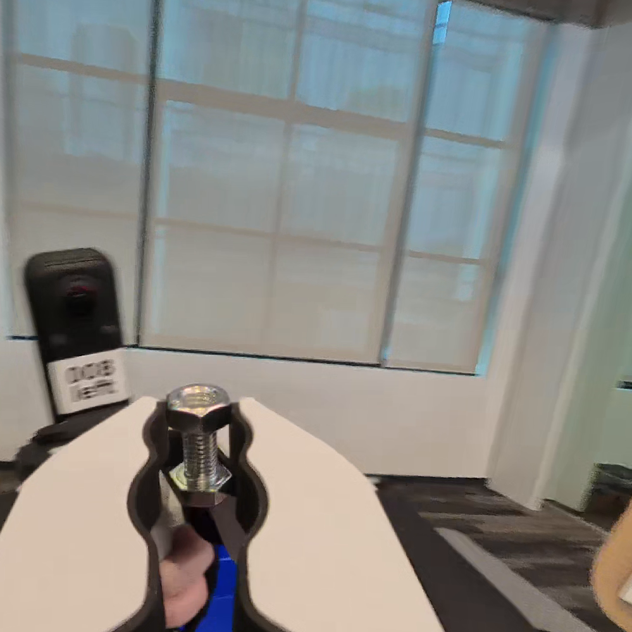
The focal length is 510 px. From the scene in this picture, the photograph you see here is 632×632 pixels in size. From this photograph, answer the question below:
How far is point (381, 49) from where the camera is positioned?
335.3cm

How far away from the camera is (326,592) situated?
7.0 cm

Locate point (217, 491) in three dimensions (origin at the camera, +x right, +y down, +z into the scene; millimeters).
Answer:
(-28, 50, 135)

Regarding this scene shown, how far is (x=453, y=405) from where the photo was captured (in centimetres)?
359.3

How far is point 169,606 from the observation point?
0.199 metres

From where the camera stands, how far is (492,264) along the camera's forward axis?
3.706 metres

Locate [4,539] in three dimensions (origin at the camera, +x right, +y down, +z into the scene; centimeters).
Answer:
(-5.0, 3.6, 6.9)

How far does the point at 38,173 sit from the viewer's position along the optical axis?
2654 millimetres

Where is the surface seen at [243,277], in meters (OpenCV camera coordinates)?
(-0.451, -0.192, 3.095)

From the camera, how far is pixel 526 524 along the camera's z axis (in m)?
3.071

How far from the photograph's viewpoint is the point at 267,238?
10.314ft

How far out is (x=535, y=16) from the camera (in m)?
3.693
